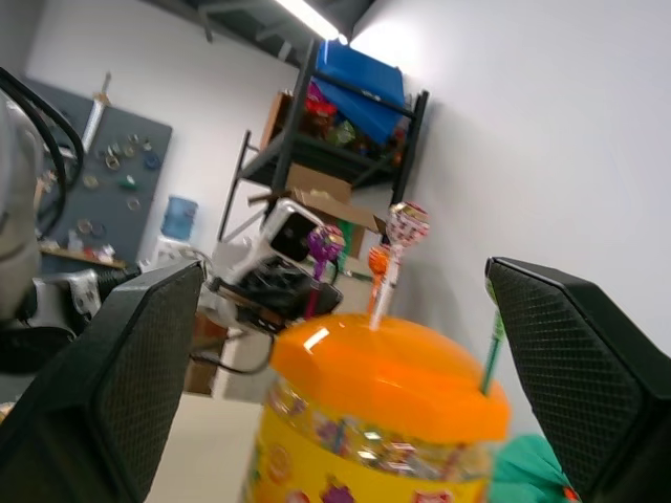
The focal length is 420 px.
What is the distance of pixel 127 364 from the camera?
2.51 inches

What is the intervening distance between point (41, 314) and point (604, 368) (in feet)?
1.408

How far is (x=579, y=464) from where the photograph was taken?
6.9 centimetres

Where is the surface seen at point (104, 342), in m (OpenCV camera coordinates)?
(-0.035, 0.014, 0.064)

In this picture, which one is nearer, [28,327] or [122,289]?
[122,289]

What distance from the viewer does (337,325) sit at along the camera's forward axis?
0.245m

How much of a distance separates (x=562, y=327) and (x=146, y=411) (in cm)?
7.3

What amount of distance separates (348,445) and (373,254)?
16.7cm

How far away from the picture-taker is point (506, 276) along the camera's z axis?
0.312ft

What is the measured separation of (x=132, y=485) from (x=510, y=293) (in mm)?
83

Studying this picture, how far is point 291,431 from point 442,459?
7.7 centimetres

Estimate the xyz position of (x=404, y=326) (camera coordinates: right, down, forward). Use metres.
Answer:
(0.046, 0.047, 0.257)

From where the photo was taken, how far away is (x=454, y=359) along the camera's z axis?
0.783 feet

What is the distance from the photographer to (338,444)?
20.3 cm

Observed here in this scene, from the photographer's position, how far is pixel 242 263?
0.375m

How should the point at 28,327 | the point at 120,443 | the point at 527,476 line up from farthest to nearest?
the point at 527,476
the point at 28,327
the point at 120,443

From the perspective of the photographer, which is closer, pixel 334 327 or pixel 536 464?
pixel 334 327

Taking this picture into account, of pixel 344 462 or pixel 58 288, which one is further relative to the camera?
pixel 58 288

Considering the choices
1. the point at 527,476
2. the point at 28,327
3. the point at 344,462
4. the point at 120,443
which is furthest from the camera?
the point at 527,476

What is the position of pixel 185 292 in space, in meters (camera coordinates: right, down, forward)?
(-0.032, 0.009, 0.090)

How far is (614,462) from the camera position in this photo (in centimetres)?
6.1

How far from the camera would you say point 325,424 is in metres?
0.207

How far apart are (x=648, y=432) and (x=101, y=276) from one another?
46.4 cm
